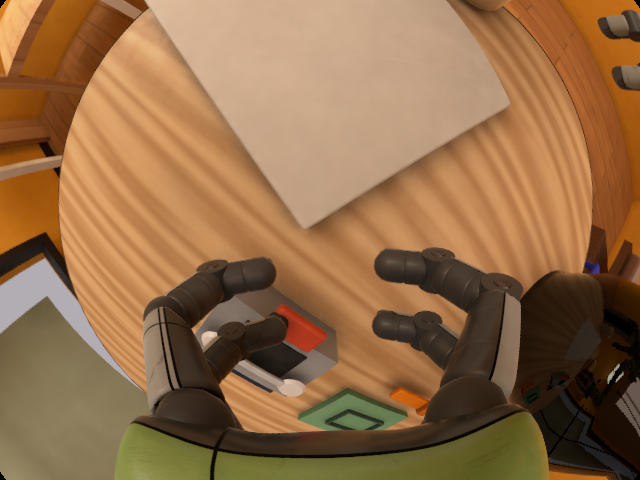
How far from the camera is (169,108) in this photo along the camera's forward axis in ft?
0.61

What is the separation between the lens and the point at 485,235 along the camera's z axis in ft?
0.75

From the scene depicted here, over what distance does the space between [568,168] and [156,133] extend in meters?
0.53

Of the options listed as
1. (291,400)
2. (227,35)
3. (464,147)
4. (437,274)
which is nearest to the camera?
(437,274)

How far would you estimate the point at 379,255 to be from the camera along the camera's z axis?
0.351ft

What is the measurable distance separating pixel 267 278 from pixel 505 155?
0.27 metres

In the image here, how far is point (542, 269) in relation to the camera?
245mm

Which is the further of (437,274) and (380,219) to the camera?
(380,219)

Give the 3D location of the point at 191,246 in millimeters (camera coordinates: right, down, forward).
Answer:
(-141, 7, 236)

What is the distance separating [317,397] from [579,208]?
52.0 cm

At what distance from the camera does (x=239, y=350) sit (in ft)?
0.35

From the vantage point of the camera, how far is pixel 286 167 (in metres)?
0.19

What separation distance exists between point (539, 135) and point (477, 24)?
15.2 cm

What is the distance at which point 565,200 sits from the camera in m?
0.21

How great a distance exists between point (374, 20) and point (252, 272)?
0.23 m

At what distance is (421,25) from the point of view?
0.14m

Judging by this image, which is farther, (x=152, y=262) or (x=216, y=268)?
(x=152, y=262)

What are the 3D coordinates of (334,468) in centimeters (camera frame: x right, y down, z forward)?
(0.2, 2.9, 2.0)

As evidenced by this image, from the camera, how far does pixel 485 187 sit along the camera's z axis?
0.21 m

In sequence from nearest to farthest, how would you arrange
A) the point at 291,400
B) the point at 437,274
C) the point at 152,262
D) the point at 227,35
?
the point at 437,274, the point at 227,35, the point at 152,262, the point at 291,400

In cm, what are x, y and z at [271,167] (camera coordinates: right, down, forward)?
(-4.1, -6.1, 19.3)

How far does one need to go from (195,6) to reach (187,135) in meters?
0.15

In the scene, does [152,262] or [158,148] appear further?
[152,262]
